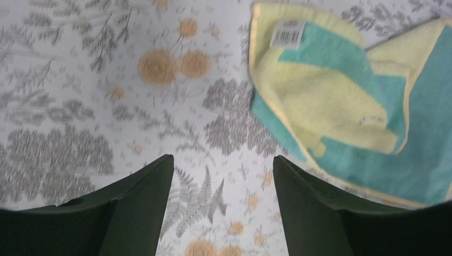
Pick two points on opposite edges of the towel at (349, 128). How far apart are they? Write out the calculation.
True size ≈ 19.7 cm
Opposite edges: (344, 185), (358, 31)
Apparent size = √((358 − 344)² + (185 − 31)²) = 155 px
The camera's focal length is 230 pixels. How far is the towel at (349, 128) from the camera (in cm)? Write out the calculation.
Distance = focal length × true size ÷ apparent size = 230 × 19.7 ÷ 155 = 29.2 cm
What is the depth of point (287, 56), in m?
0.272
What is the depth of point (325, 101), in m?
0.289
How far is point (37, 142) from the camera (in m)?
0.245
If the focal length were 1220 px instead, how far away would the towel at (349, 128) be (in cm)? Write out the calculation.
Distance = focal length × true size ÷ apparent size = 1220 × 19.7 ÷ 155 = 155.1 cm
